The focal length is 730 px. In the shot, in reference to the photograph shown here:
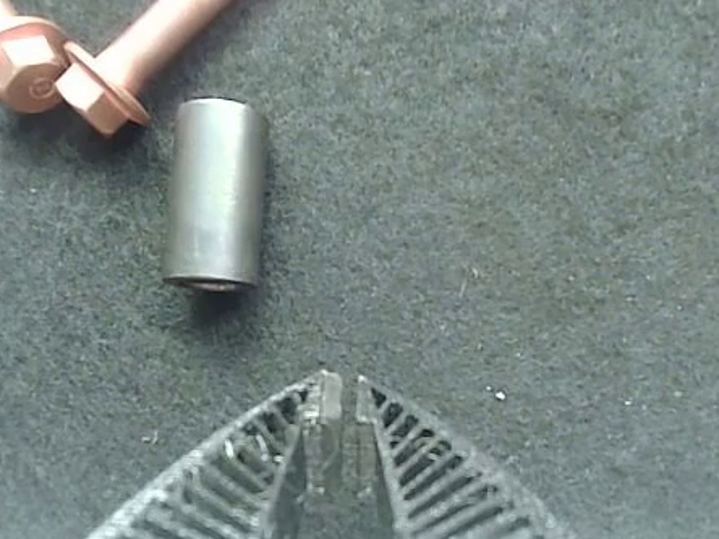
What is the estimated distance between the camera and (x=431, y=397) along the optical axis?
0.142 m

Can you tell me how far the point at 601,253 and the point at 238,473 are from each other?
0.261 feet

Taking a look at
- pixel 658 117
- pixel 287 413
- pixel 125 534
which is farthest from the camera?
pixel 658 117

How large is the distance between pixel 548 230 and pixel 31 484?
117 millimetres

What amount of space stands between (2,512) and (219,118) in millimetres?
93

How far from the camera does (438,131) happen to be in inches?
5.95

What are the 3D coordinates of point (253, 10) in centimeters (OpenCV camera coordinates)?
(-2.3, -5.7, 16.4)

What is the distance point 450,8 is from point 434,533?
0.356ft

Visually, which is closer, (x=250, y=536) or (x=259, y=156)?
(x=250, y=536)

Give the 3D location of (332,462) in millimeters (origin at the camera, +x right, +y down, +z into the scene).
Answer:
(-4, 31, 119)

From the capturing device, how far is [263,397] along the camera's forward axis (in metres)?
0.148

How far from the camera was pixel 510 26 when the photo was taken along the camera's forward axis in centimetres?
15.2

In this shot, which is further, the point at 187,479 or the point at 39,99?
the point at 39,99

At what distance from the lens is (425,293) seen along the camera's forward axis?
0.478ft

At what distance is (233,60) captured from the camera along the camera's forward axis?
0.163 m

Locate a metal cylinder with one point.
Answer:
[216, 193]

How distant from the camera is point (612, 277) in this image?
139mm

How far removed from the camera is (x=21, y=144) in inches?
6.67
